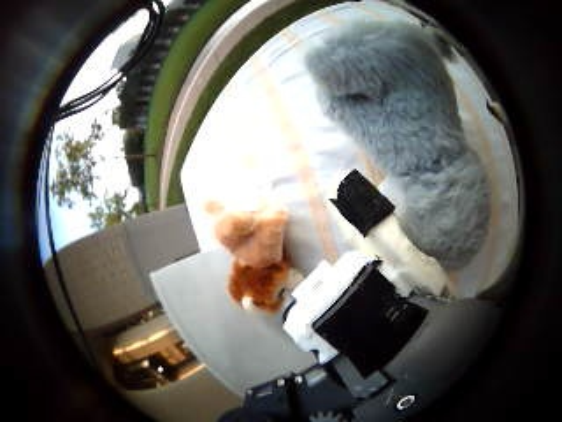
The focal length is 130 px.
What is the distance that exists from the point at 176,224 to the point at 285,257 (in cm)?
145.4

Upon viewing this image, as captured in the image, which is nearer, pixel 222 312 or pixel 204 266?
pixel 222 312

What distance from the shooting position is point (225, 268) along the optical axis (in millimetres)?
218

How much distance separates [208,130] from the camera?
0.227 m

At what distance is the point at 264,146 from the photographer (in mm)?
154

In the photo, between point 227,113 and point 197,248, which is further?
point 197,248

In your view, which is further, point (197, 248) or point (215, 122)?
point (197, 248)

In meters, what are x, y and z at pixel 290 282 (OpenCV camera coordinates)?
(0.011, 0.084, 0.138)

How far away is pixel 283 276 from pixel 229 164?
0.595 feet

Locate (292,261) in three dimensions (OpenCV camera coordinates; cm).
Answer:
(1.5, 6.9, 16.5)

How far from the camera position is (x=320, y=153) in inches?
4.60

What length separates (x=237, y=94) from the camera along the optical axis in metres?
0.160

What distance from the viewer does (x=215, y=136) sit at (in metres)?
0.214

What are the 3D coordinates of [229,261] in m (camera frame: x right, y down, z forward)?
(-0.097, 0.102, 0.232)

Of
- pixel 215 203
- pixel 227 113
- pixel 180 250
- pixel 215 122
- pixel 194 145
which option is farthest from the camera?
pixel 180 250

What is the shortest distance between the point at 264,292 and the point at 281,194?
0.343 feet

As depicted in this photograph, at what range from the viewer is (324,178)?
0.120m

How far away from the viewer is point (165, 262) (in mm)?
955

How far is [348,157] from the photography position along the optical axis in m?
0.103

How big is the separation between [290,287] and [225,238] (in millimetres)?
94

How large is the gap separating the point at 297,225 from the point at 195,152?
0.992 ft

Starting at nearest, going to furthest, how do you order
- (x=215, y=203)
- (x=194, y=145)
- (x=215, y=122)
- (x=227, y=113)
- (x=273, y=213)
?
(x=273, y=213)
(x=215, y=203)
(x=227, y=113)
(x=215, y=122)
(x=194, y=145)

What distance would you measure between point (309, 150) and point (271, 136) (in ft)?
0.174
